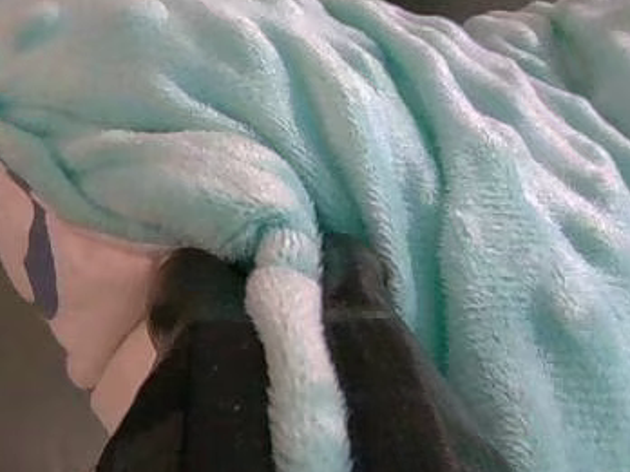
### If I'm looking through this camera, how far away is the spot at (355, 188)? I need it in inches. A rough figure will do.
4 in.

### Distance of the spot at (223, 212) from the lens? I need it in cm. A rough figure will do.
9 cm.

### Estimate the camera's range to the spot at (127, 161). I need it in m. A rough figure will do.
0.10 m.

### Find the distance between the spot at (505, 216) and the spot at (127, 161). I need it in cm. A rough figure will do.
6 cm.

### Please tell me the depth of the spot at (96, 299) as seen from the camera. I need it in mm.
116 mm.

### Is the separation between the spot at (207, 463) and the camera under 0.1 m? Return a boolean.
True

